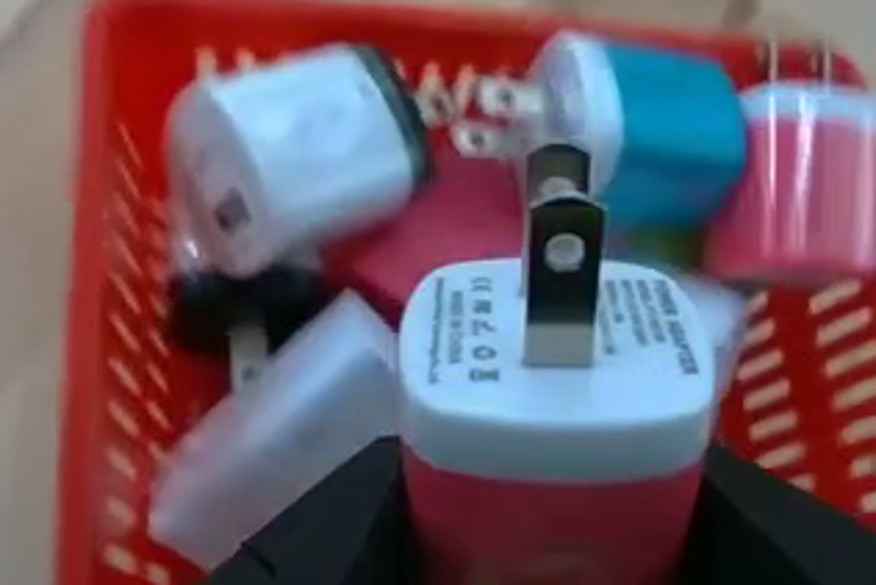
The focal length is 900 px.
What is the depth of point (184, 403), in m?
0.15
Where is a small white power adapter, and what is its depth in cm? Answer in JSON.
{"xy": [555, 353], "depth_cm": 8.2}
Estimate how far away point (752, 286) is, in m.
0.17
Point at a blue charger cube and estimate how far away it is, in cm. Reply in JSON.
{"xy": [641, 98], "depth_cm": 15.5}
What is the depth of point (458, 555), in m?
0.09
